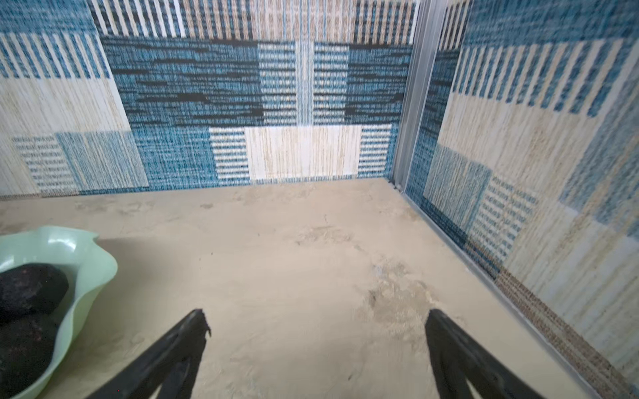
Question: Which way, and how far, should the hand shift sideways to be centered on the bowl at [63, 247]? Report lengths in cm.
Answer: 26.8 cm to the left

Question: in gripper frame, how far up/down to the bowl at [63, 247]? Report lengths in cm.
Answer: 6.6 cm down

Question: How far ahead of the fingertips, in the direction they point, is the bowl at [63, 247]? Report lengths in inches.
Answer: 5.2 in

